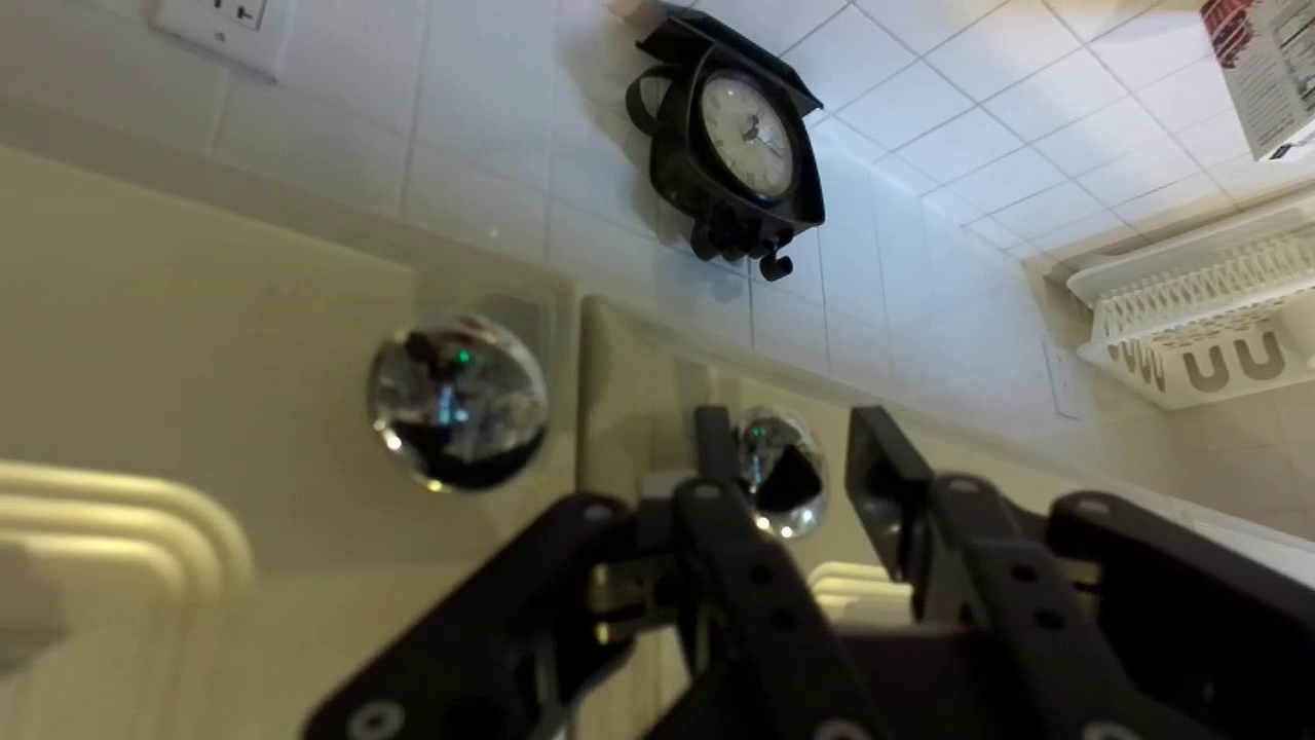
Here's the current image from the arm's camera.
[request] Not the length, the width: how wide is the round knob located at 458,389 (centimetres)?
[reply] 3.0
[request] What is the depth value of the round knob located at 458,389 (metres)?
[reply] 0.127
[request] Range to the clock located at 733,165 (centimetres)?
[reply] 66.3
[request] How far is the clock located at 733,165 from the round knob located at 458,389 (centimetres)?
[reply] 57.5
